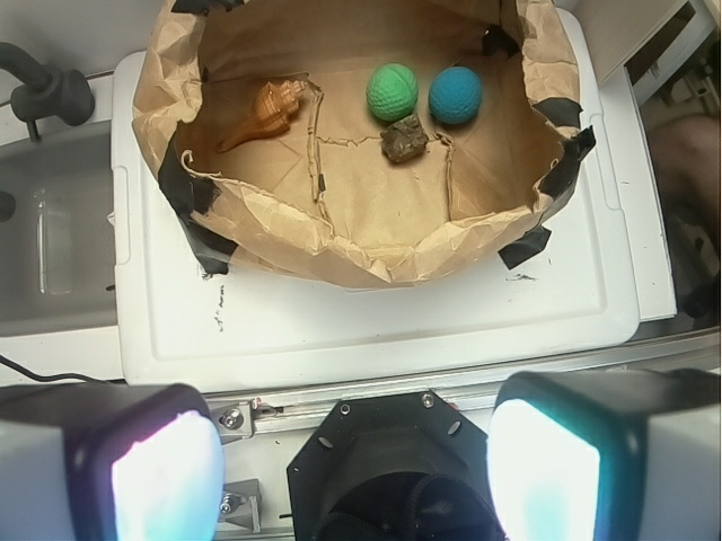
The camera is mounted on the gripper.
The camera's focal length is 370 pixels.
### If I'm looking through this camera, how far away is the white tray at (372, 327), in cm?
29.9 cm.

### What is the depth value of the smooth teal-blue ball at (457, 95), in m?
0.278 m.

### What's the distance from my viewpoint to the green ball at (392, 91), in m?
0.278 m.

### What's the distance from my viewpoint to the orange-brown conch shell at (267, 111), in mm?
280 mm.

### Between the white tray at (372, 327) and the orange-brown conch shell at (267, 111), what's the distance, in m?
0.187 m.

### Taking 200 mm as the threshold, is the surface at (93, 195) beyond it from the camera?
Yes.

